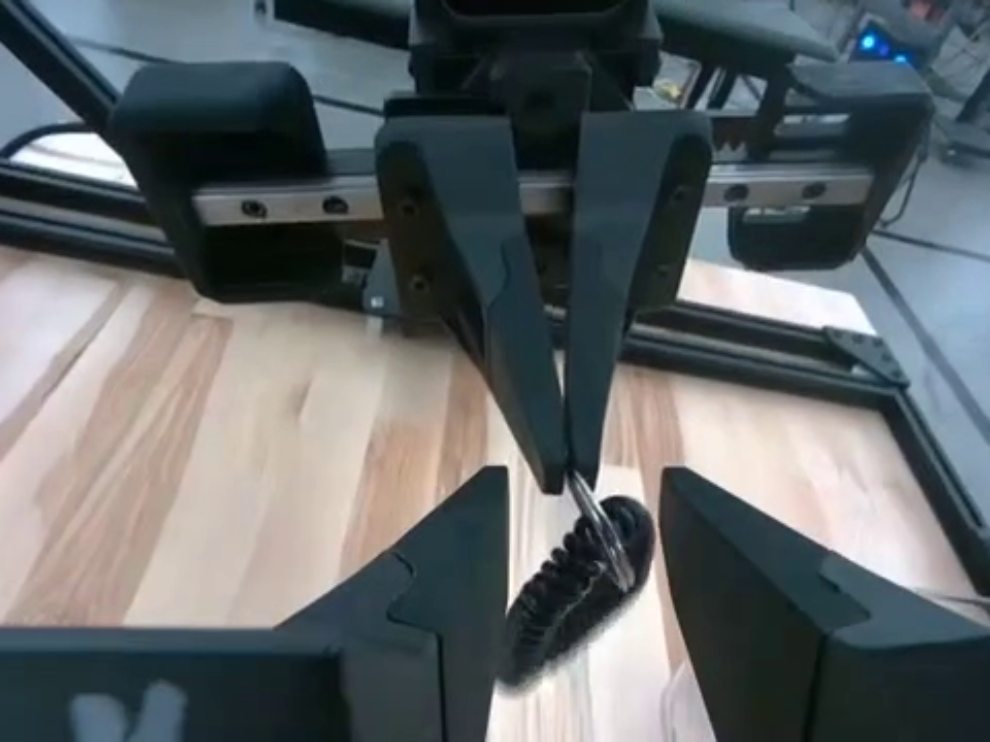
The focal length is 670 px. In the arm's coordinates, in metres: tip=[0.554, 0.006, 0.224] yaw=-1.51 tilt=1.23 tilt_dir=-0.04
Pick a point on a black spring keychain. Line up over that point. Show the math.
Black spring keychain: at (590, 578)
Going straight down, the gripper lands at: (536, 584)
Offset right in the image: about 0.009 m
Offset up in the image: about -0.001 m
Image right, in the arm's axes = (cos(yaw), sin(yaw)) = (cos(-1.51), sin(-1.51)) = (0.061, -0.998)
Image up, in the arm's axes = (-sin(yaw), cos(yaw)) = (0.998, 0.061)
Move = offset right * image right + offset up * image up = 0.009 * (0.061, -0.998) + (-0.001) * (0.998, 0.061) = (0.000, -0.009) m
Target = tip + move = (0.554, 0.006) + (0.000, -0.009) = (0.554, -0.003) m
Length of the move = sqrt(0.000^2 + (-0.009)^2) = 0.009 m
Lined up before moving (within 0.02 m)? 0.009 < 0.02, so yes
